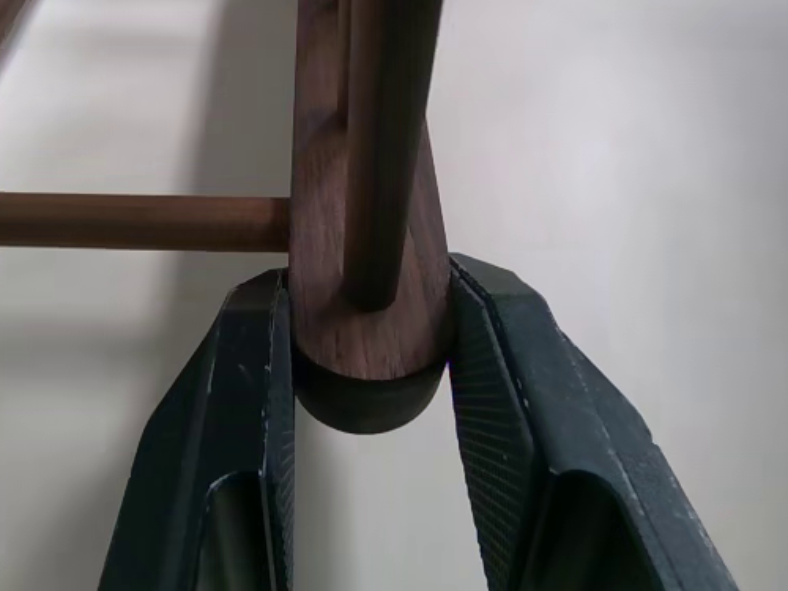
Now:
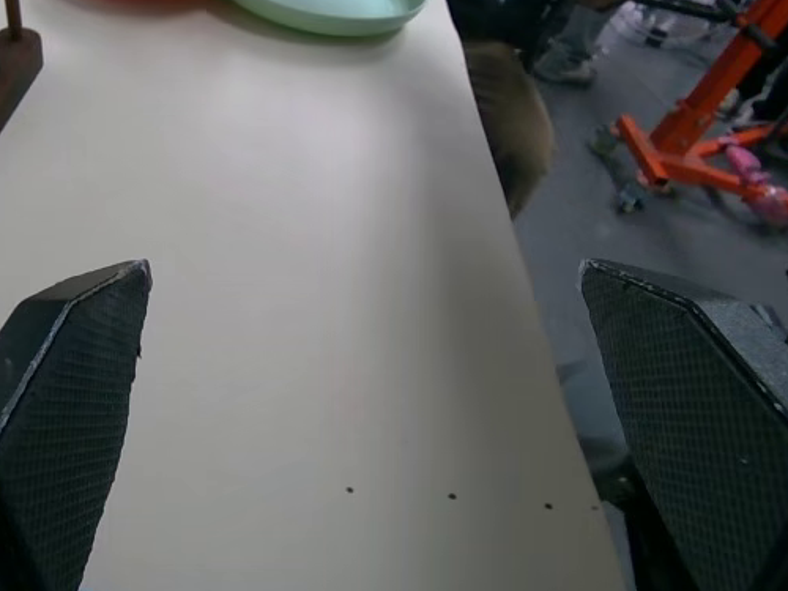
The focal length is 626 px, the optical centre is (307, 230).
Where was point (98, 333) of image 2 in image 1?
on the gripper
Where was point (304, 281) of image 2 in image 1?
[525, 245]
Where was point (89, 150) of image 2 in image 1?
[127, 55]
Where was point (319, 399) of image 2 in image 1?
hidden
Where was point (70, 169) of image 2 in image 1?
[99, 89]
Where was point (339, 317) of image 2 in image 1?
[607, 313]
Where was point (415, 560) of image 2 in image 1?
out of view
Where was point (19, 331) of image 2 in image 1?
on the gripper
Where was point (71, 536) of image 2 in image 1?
on the gripper
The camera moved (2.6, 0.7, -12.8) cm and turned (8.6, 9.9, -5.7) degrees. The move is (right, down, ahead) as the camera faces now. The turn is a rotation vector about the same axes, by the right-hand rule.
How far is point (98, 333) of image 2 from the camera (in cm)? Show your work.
Same point in image 1: it moves with the camera, so can't triangulate
Depth by eye ≈ 8.1 cm
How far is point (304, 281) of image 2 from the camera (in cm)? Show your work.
Same point in image 1: (525, 245)
Lens distortion: small
Corrected for the turn = (525, 245) rotated by (-8.6, -9.9, 5.7) degrees = (405, 353)
Shift in x = 405 − 304 = 101 px
Pixels from centre = 405 − 307 = 98 px
Depth = (focal length × move right − pixels from centre × move ahead) / shift = (626 × 2.6 − 98 × (-12.8)) / 101 = (1627.6 − (-1254.4)) / 101 = 2882 / 101 = 28.5 cm
